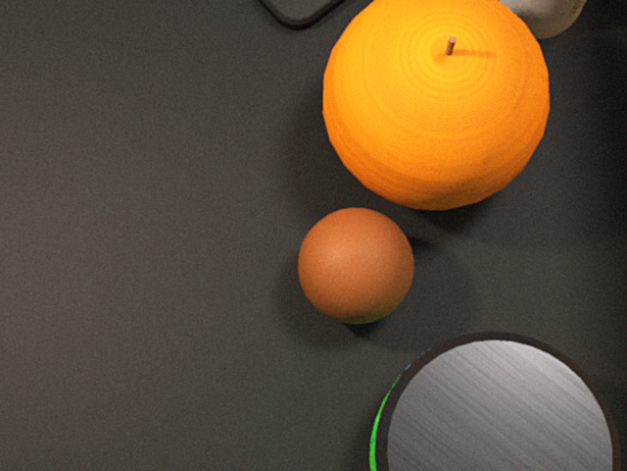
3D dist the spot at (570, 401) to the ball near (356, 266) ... 8.7 centimetres
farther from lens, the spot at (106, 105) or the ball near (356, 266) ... the spot at (106, 105)
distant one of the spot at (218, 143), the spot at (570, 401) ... the spot at (218, 143)
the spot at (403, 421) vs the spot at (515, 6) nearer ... the spot at (403, 421)
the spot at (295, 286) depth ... 41.7 centimetres
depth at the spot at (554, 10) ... 42.2 centimetres
